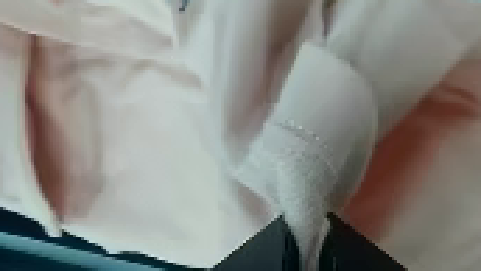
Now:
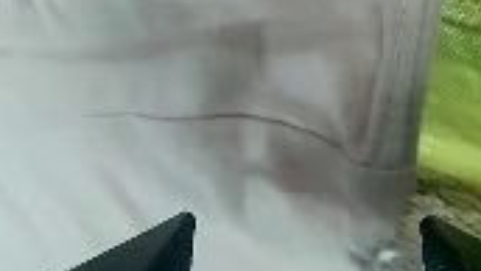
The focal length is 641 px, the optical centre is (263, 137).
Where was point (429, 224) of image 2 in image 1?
on the gripper
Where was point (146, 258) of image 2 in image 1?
on the gripper
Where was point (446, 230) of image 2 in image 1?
on the gripper
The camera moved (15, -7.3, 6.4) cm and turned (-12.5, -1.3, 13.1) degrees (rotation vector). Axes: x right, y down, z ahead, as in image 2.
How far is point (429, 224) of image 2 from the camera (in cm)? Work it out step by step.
In image 1: it moves with the camera, so can't triangulate
Depth ≈ 15.8 cm
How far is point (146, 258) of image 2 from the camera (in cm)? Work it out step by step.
In image 1: it moves with the camera, so can't triangulate
Depth ≈ 13.2 cm
